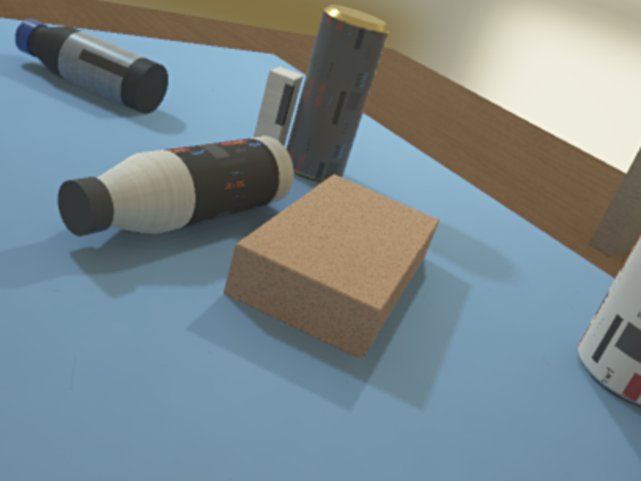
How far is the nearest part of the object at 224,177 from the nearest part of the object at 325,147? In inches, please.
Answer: Around 2.5 in
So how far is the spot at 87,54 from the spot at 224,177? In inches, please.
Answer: Around 8.9 in
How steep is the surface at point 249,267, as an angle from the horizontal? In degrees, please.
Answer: Around 90 deg
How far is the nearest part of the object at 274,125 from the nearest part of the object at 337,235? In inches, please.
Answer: Around 3.4 in
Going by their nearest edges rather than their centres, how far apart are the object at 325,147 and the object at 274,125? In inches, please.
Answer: Around 0.2 in
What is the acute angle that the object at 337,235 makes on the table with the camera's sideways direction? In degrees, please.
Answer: Around 67 deg
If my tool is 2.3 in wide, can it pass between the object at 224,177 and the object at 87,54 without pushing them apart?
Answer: Yes
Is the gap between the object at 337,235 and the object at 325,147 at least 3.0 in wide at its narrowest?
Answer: No
